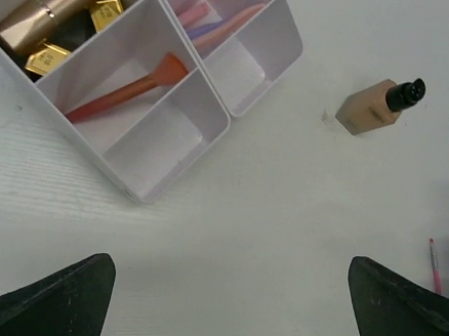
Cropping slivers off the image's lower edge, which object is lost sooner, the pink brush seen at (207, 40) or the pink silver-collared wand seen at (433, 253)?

the pink silver-collared wand

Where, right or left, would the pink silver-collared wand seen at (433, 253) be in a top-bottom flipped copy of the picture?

right

